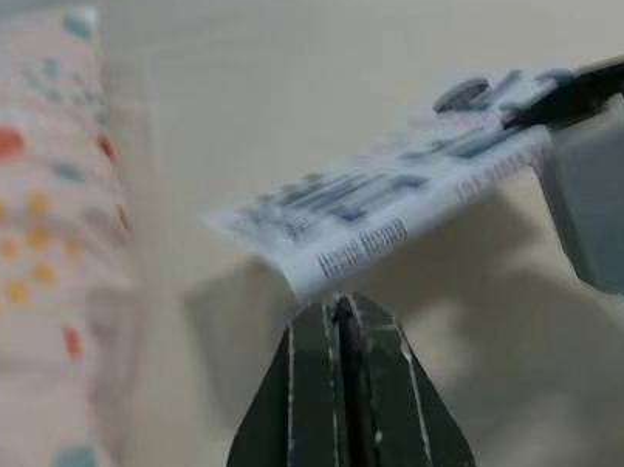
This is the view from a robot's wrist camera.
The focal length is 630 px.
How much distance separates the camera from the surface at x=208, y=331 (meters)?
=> 0.372 m
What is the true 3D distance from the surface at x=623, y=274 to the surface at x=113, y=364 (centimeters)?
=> 24.9 cm
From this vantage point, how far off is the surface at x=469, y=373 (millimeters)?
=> 309 mm
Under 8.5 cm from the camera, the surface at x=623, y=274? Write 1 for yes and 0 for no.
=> 0
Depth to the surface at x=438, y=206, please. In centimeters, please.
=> 26.0 cm
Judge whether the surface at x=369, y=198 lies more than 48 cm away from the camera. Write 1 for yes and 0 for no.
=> 0
